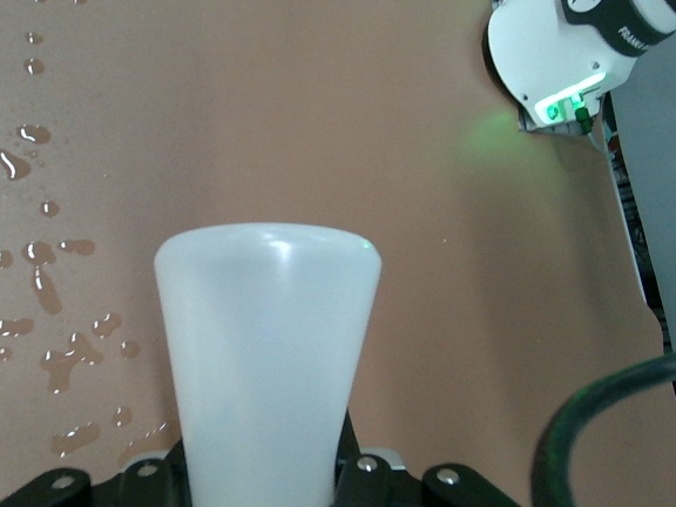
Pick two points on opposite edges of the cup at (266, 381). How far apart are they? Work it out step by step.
Actual size ≈ 5.0 cm
Endpoints: (174, 381), (352, 381)
Apparent size = 352 − 174 = 178 px
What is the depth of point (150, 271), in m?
0.317
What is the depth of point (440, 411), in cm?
42.3
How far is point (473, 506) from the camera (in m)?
0.097
